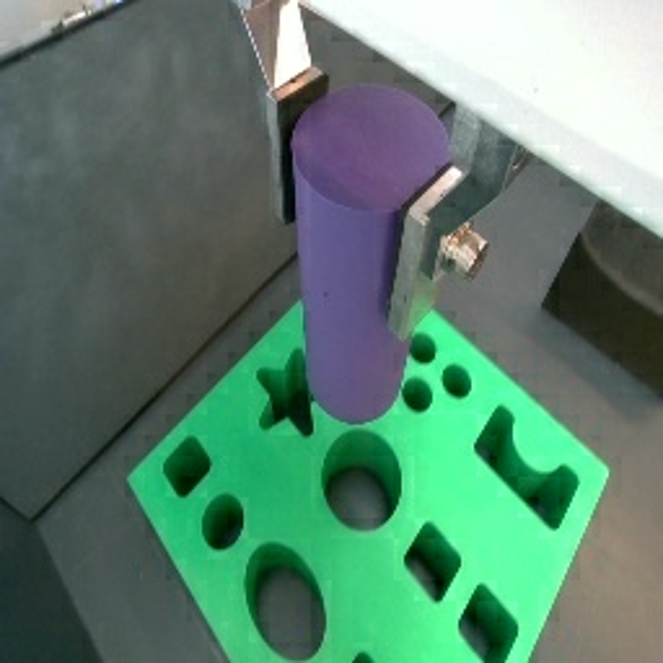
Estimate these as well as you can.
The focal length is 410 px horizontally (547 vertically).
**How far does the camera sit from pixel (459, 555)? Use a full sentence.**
The estimated depth of pixel (459, 555) from the camera is 24.6 cm.

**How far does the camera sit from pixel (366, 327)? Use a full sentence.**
The estimated depth of pixel (366, 327) from the camera is 14.8 cm.

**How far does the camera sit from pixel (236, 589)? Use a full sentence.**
The estimated depth of pixel (236, 589) from the camera is 23.8 cm.

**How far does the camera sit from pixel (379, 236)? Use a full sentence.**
The estimated depth of pixel (379, 236) from the camera is 12.1 cm.

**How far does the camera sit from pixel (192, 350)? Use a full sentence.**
The estimated depth of pixel (192, 350) from the camera is 36.3 cm.

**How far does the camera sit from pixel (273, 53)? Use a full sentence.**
The estimated depth of pixel (273, 53) from the camera is 12.8 cm.

